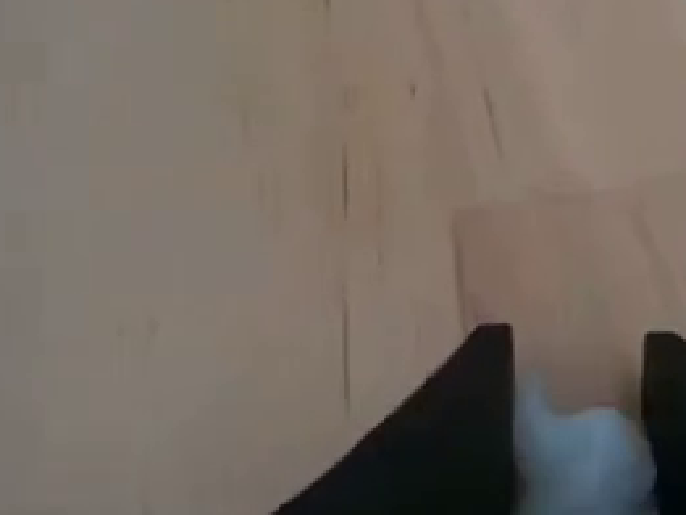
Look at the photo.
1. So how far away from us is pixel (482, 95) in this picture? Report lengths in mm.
Somewhere near 121 millimetres.
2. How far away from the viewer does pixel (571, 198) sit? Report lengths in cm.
About 11.4 centimetres.
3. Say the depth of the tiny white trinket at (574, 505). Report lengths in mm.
About 101 millimetres from the camera.
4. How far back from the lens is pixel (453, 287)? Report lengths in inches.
Pixel (453, 287) sits about 4.6 inches away.
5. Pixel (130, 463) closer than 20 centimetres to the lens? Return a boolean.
True
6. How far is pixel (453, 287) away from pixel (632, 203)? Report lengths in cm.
Somewhere around 2.7 centimetres.
